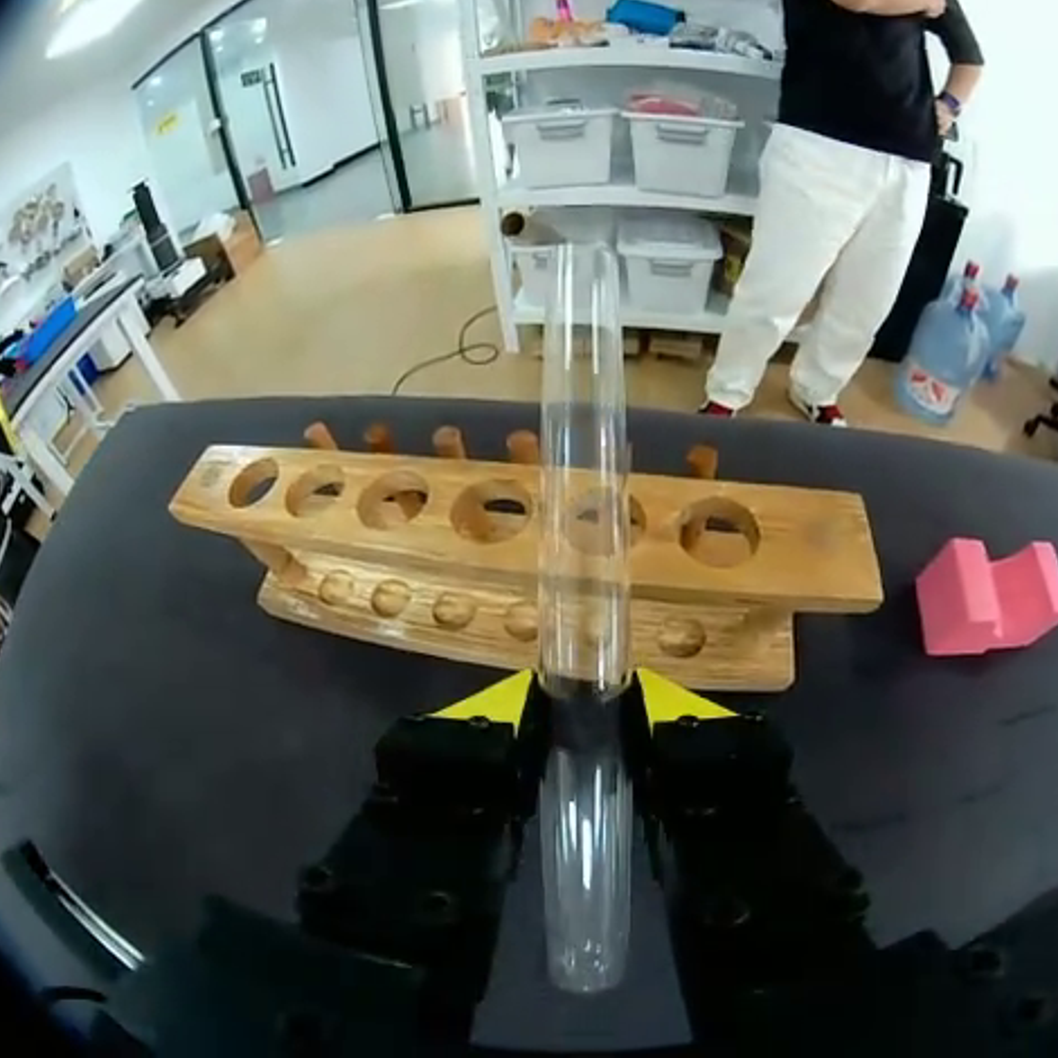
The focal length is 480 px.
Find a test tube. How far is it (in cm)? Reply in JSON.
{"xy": [586, 640], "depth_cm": 9.4}
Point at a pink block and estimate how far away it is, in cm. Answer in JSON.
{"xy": [980, 606], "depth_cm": 14.9}
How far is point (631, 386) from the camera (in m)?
1.424
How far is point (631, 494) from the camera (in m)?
0.125
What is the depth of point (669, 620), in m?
0.175
